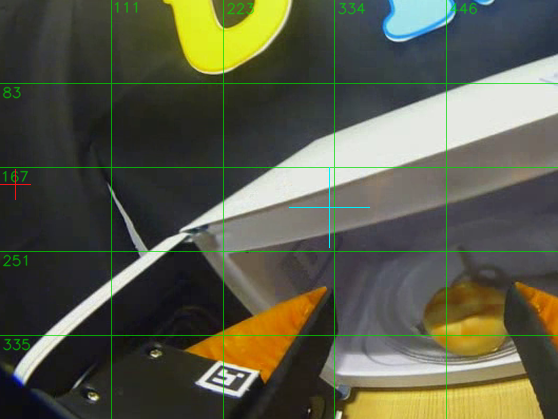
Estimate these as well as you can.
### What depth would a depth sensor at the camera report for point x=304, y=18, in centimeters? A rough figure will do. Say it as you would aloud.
forty-eight centimetres

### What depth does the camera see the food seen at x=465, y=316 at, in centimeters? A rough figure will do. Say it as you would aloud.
twenty centimetres

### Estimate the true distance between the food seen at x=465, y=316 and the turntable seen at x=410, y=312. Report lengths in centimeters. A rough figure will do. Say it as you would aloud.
ten centimetres

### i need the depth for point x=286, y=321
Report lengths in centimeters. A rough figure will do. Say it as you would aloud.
thirteen centimetres

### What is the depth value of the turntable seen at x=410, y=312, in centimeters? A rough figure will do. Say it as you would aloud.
thirty centimetres

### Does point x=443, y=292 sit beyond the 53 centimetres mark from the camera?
nope

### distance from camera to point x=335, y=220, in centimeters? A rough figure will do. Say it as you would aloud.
sixteen centimetres

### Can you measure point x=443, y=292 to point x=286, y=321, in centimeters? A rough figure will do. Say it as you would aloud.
sixteen centimetres

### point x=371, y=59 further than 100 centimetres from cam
nope

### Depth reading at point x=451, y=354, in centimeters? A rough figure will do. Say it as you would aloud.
twenty-three centimetres

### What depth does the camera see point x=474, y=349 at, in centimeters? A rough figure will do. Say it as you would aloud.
twenty centimetres

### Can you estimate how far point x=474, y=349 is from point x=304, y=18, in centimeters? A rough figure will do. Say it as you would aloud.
fifty-six centimetres

